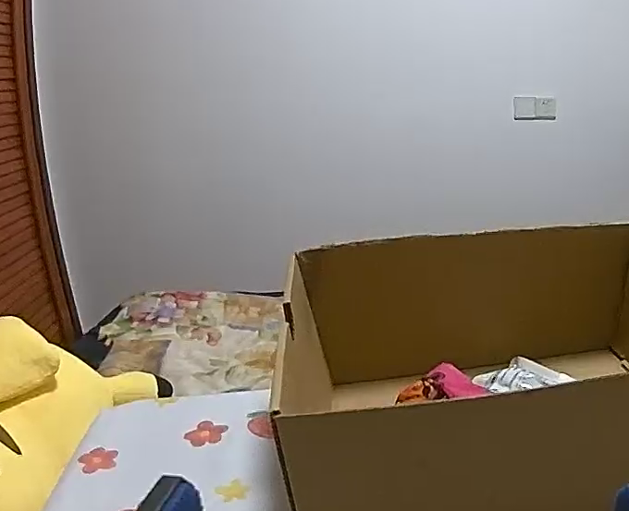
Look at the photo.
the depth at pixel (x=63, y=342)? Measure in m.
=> 1.23 m
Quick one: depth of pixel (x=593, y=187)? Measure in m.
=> 2.09 m
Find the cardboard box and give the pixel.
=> (x=535, y=464)
